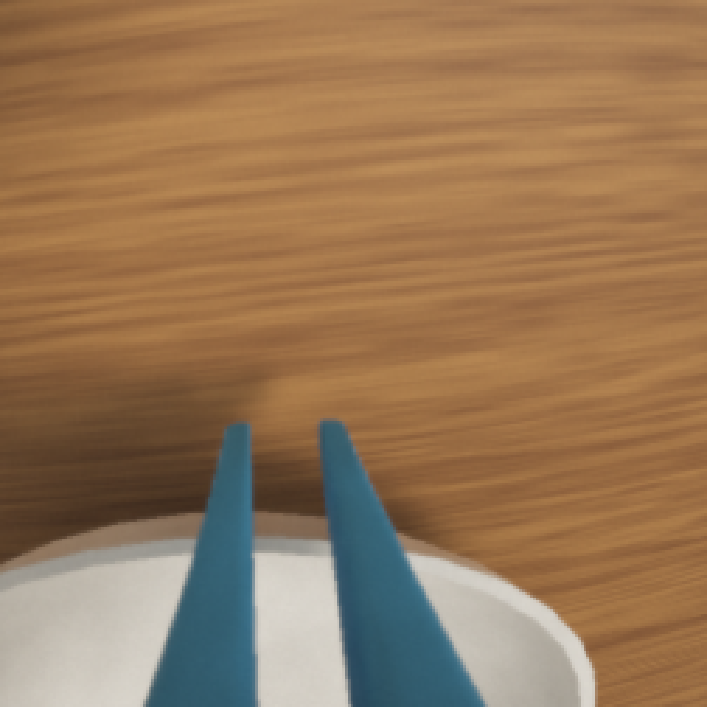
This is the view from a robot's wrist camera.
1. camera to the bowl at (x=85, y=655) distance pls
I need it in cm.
15.1
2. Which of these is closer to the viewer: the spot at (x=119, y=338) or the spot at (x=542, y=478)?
spot at (x=119, y=338)
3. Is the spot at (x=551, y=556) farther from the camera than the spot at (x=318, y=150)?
yes
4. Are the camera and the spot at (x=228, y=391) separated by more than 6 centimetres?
yes
